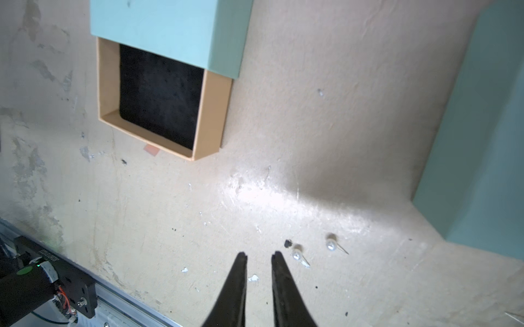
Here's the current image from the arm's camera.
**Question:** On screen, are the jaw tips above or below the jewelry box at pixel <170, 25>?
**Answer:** below

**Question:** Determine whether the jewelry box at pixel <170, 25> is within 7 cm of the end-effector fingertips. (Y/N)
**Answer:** N

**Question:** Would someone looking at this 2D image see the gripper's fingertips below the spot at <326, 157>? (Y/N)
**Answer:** Y

